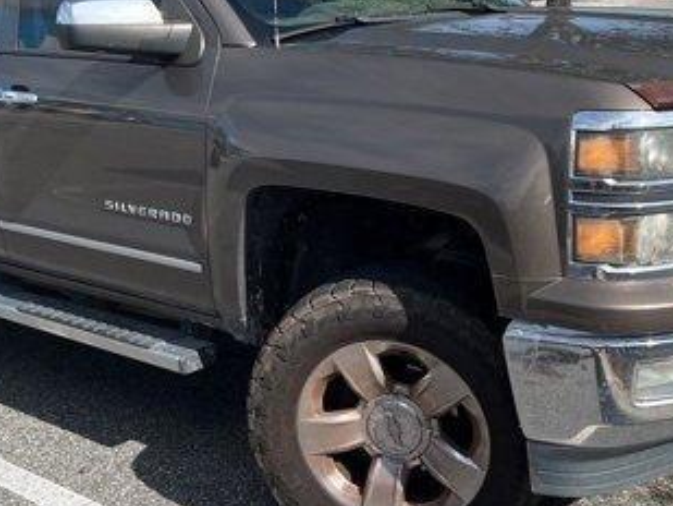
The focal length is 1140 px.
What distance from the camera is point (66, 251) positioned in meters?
4.02

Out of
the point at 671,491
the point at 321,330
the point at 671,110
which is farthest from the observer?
the point at 671,491

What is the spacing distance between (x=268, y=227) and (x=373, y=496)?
845mm

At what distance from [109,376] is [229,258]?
169 cm

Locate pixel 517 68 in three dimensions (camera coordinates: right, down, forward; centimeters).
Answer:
(46, -47, 292)

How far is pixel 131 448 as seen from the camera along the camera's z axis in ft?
13.8

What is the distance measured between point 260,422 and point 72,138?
123cm

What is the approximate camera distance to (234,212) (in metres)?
3.38

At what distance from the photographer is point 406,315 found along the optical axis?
308cm

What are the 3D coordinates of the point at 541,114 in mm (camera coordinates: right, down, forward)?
(499, -338, 2773)

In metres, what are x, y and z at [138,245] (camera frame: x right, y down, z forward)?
(-0.66, -0.03, 3.75)

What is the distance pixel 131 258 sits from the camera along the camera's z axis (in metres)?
3.78

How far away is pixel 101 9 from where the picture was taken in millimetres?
3336

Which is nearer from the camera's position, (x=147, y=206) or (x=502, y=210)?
(x=502, y=210)

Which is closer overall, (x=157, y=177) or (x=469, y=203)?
(x=469, y=203)

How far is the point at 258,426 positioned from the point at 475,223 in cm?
97

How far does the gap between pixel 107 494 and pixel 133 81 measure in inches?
54.7

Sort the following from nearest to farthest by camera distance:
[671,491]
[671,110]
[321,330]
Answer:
[671,110], [321,330], [671,491]

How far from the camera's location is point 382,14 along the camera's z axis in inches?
149

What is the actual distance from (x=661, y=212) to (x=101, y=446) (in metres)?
2.39

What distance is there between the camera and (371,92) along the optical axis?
10.1 ft

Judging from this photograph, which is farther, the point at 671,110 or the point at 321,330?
the point at 321,330

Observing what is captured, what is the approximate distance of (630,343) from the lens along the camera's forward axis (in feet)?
8.89
